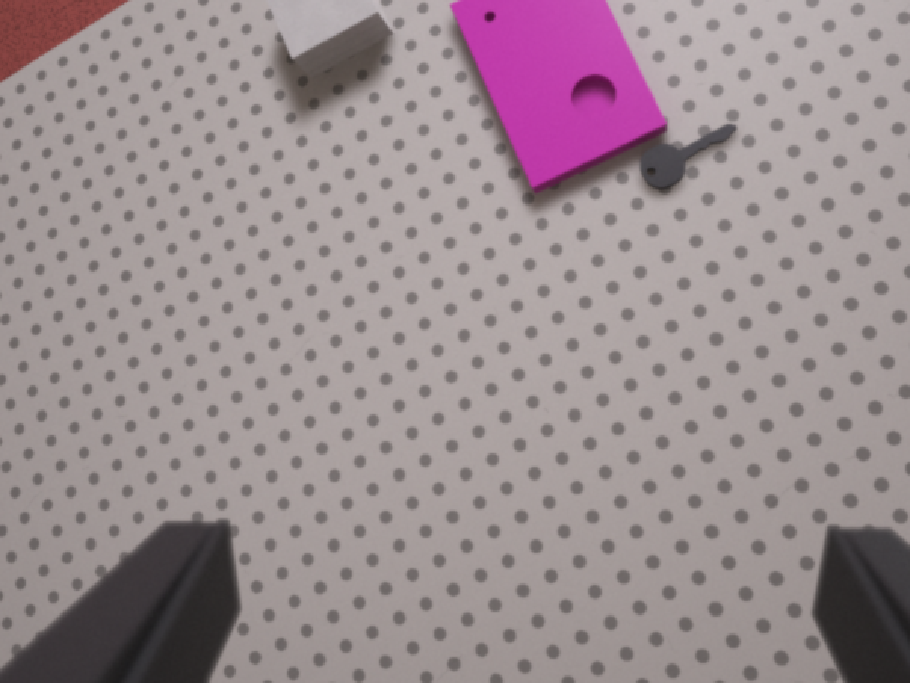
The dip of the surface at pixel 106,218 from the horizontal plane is 0 degrees.
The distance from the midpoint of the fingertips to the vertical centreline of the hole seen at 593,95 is 17.1 cm.
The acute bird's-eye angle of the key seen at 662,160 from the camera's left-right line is 26 degrees.
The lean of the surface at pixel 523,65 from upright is 90 degrees.
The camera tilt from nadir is 16 degrees.
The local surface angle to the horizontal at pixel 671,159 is 0 degrees.
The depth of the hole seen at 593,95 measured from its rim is 0.6 cm.
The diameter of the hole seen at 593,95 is 2.1 cm.
